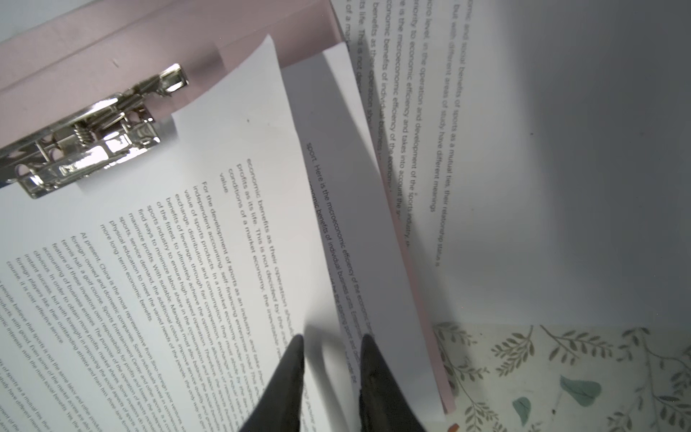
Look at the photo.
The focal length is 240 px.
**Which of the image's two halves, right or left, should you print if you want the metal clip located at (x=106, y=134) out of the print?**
right

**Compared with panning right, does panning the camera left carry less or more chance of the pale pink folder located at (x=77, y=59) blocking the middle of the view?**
more

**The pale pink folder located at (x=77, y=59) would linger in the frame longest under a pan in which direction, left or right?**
left

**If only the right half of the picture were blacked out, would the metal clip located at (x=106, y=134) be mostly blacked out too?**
no

